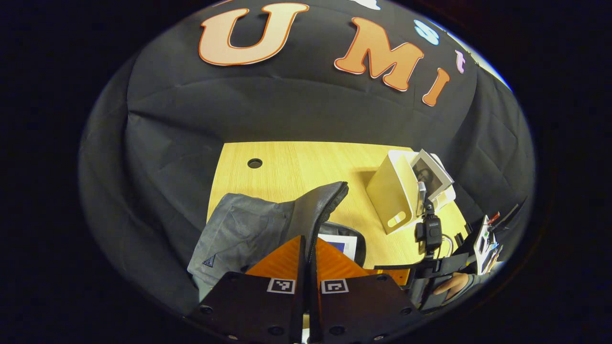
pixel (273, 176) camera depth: 21 in.
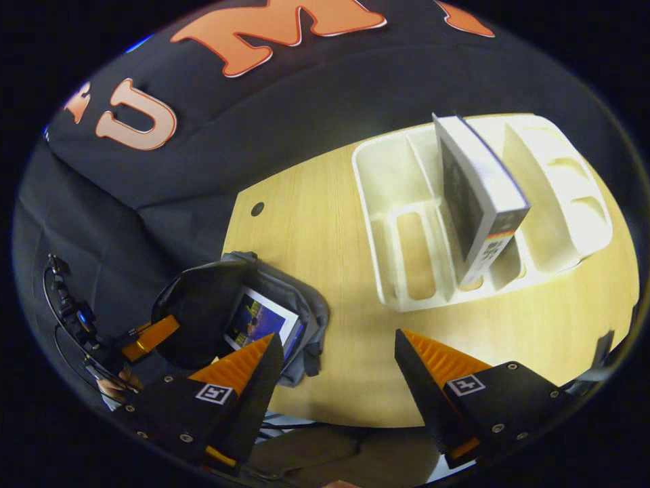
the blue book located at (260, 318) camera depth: 16 in.
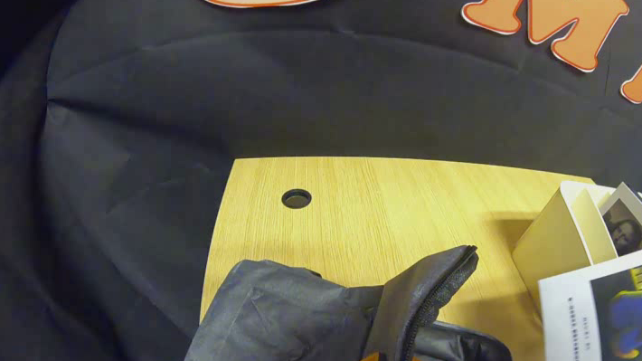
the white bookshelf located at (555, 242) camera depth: 14 in.
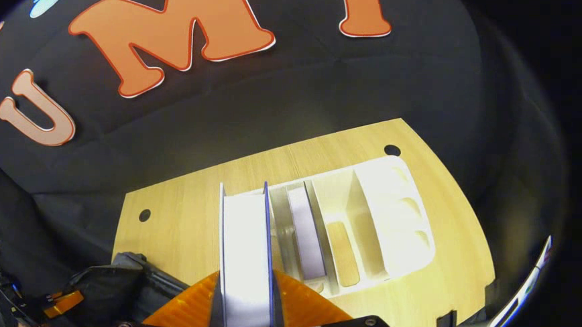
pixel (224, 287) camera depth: 4 in.
